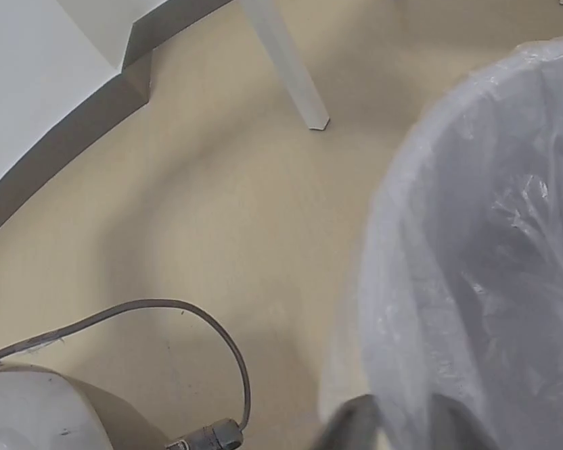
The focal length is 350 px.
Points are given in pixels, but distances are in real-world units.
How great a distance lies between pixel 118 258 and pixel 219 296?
0.24 metres

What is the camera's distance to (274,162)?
50.5 centimetres

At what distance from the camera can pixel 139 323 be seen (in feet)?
1.62

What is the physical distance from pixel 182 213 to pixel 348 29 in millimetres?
435

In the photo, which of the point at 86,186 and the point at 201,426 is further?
the point at 86,186

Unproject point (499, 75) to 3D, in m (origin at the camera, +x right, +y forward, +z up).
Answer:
(0.077, 0.106, 0.057)

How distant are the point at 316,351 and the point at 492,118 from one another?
0.30 m

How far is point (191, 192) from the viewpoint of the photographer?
56.1 centimetres

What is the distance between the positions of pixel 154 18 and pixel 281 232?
0.80 m

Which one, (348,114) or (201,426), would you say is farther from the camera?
(348,114)

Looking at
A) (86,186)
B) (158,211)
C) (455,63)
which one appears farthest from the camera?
(86,186)

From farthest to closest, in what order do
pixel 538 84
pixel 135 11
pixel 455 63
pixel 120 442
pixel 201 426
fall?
pixel 135 11
pixel 455 63
pixel 201 426
pixel 120 442
pixel 538 84

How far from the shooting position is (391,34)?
0.54 metres

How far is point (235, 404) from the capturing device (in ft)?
1.22

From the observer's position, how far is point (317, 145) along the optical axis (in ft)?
1.58

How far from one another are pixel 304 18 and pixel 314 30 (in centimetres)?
6.6

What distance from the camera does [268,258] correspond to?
43.2 centimetres

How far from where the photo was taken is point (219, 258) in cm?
47.1

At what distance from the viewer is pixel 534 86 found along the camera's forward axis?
0.352 ft

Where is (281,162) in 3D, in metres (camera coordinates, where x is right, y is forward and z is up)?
(-0.002, 0.499, 0.087)

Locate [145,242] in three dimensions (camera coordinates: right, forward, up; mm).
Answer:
(-214, 560, -28)

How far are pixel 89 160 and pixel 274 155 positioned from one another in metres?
0.52

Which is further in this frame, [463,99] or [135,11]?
[135,11]
